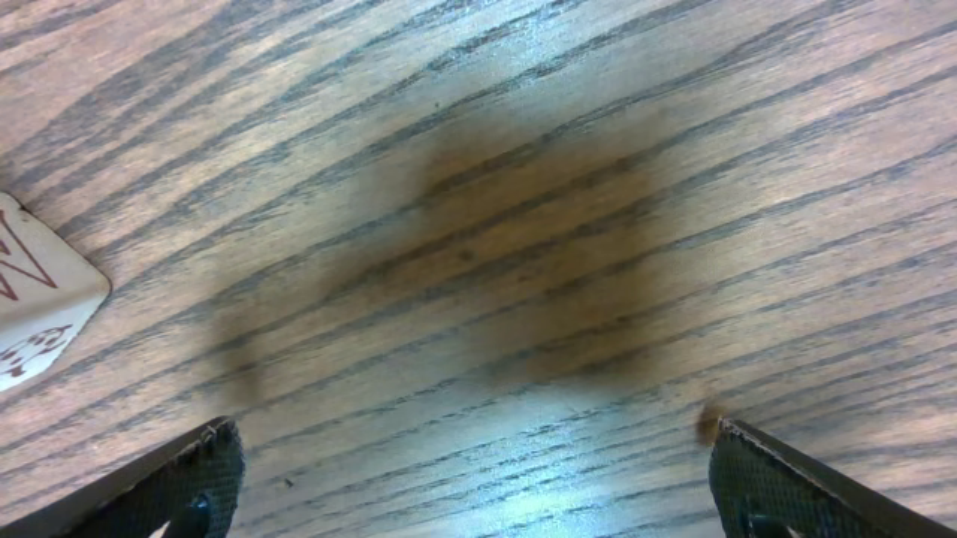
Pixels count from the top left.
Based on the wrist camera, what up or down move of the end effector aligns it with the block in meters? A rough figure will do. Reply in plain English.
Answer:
Approximately 0.03 m up.
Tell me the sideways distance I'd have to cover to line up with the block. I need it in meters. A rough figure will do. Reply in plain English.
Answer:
0.08 m to the left.
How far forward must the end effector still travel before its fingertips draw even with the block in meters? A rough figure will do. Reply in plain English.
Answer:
0.01 m more.
